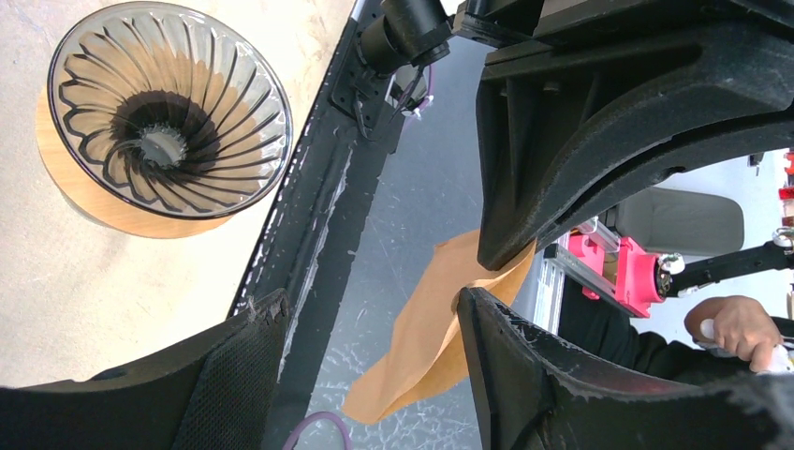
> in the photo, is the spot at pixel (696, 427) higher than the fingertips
no
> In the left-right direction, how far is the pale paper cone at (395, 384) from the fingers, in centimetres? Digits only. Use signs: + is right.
+0.4
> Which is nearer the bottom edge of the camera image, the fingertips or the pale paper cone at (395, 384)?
the pale paper cone at (395, 384)
